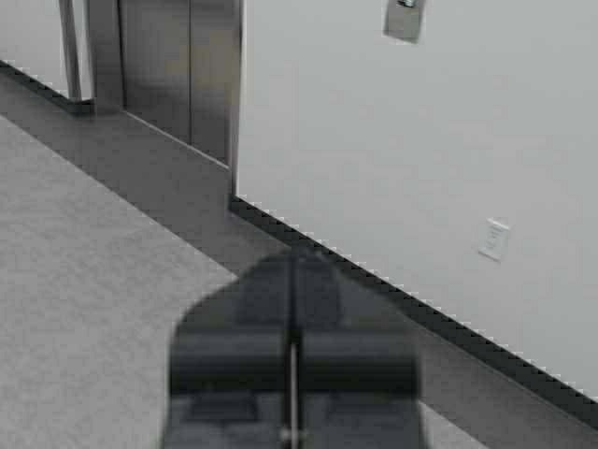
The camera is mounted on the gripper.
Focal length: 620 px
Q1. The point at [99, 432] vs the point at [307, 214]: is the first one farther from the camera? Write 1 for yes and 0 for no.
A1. 0

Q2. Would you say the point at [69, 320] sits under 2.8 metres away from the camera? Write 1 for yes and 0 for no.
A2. 1

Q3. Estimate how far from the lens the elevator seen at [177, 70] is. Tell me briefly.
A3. 2.55 metres or so.

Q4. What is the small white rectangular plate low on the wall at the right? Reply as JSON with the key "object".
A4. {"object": "electrical outlet"}

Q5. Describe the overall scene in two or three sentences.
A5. This is an indoor hallway with plain walls, dark baseboards and a floor in two shades. Closed metal doors are set into the wall toward the upper left, and small fixtures are mounted on the wall to the right. A dark, blurry gripper fills the lower middle of the view.

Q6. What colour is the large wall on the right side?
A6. White or very light grey

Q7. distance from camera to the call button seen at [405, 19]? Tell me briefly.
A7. That's 1.48 metres.

